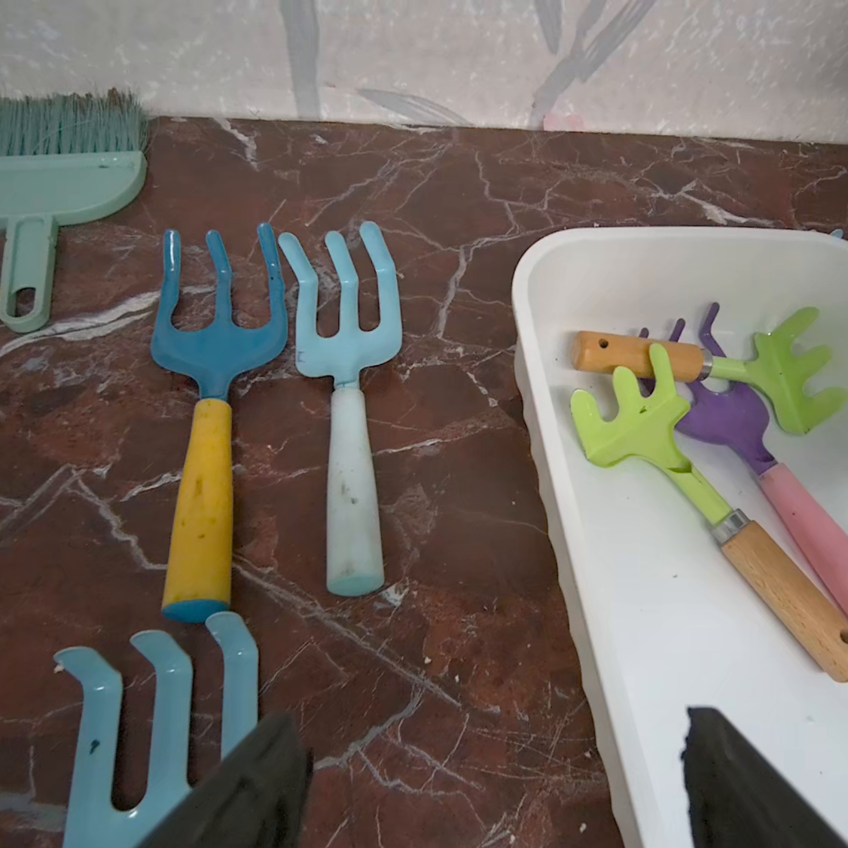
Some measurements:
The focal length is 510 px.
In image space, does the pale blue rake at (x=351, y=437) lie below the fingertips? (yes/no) No
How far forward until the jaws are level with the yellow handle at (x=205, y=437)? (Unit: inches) 6.3 inches
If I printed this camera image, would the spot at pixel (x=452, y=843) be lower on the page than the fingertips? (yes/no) Yes
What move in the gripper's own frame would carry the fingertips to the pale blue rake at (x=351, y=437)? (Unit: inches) 2.8 inches to the left, 0.9 inches down and 6.6 inches forward
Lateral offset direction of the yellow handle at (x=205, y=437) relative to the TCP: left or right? Left
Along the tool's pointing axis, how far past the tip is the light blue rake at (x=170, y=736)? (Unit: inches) 2.7 inches
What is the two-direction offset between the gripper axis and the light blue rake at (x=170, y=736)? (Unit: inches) 5.0 inches to the left and 3.9 inches down
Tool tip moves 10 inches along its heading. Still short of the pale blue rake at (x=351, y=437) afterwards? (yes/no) No
